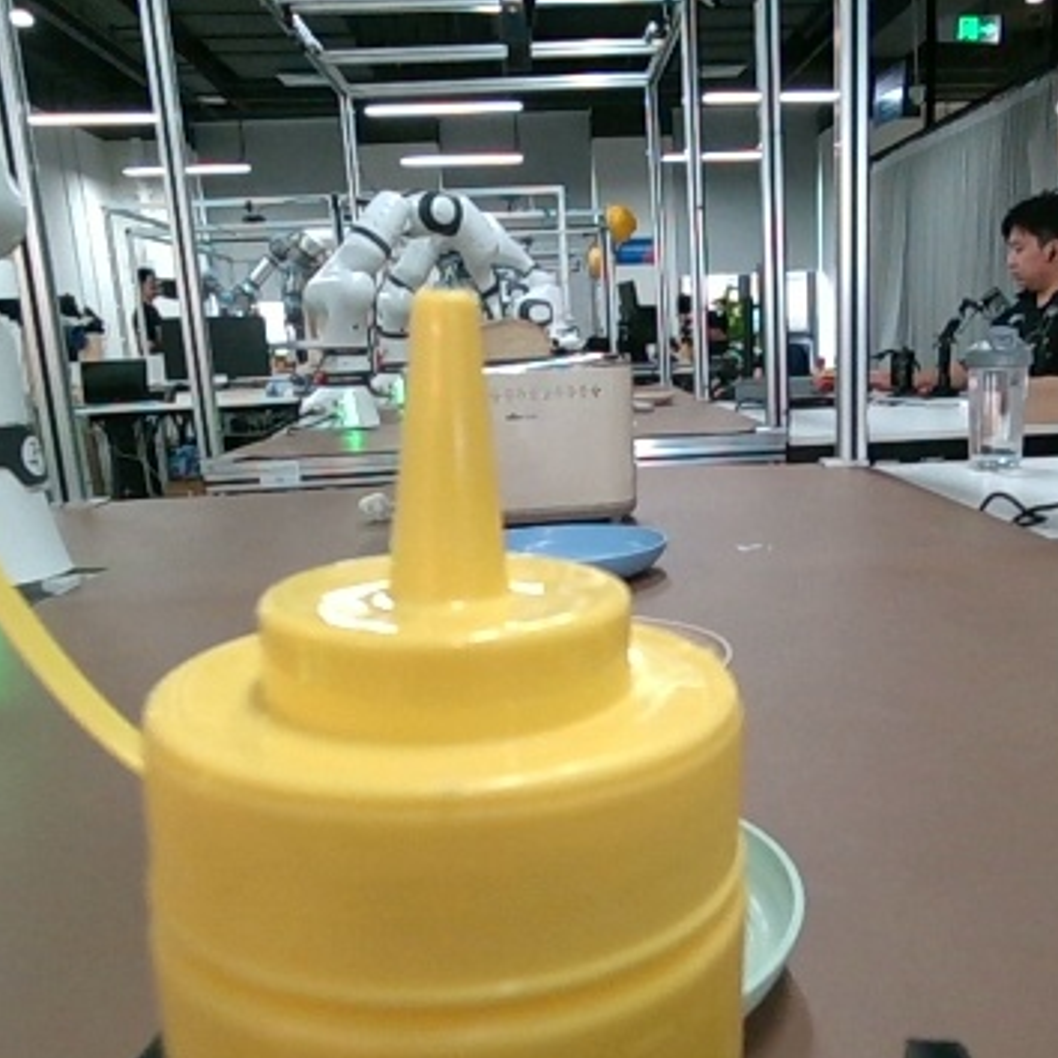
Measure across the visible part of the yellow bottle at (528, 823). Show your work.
Real size ≈ 5.2 cm
Endpoints: (150, 823), (736, 823)
Size in pixels = 736 - 150 = 586 px
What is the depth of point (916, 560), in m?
1.015
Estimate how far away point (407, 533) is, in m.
0.106
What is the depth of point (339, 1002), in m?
0.096
